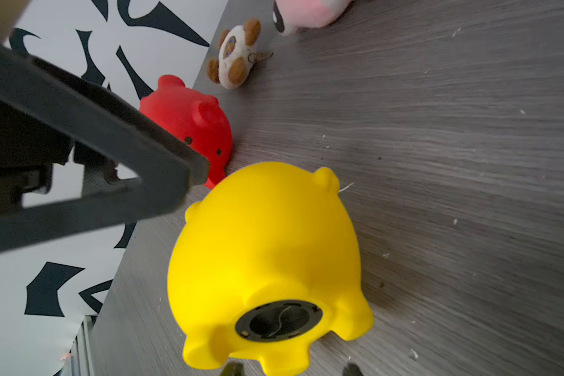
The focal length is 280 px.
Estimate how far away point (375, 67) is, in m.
0.229
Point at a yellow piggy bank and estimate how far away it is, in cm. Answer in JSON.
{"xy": [265, 267], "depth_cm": 11.4}
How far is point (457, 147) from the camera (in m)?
0.165
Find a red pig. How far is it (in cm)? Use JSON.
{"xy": [186, 110], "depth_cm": 28.7}
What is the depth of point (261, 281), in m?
0.112
